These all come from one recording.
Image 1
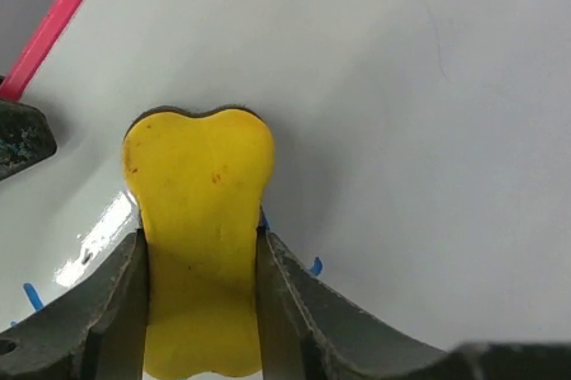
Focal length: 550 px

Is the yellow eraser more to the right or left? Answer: left
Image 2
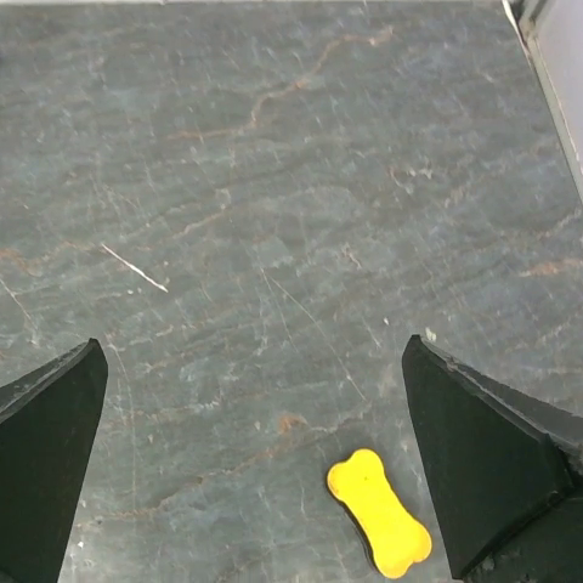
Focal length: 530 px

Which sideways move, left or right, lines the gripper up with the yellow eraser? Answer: right
